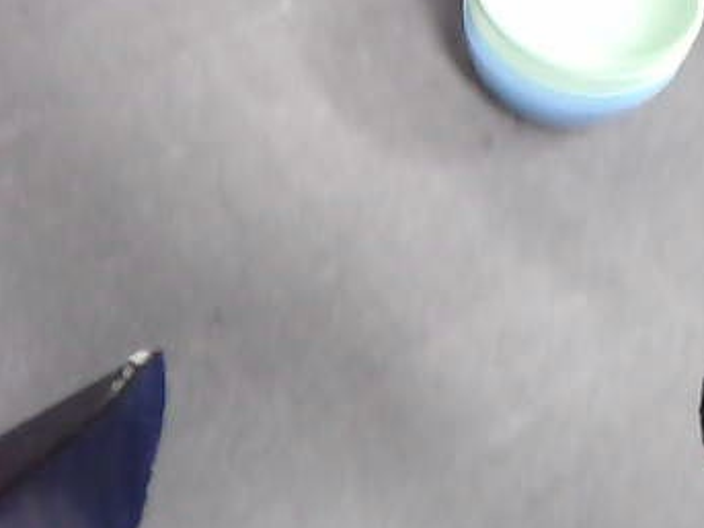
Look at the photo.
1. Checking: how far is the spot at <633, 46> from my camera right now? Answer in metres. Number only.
0.578
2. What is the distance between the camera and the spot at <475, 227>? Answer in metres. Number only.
0.544
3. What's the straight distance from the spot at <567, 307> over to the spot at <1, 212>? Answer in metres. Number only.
0.320
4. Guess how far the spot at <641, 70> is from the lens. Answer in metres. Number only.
0.530
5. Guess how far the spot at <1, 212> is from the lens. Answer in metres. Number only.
0.536
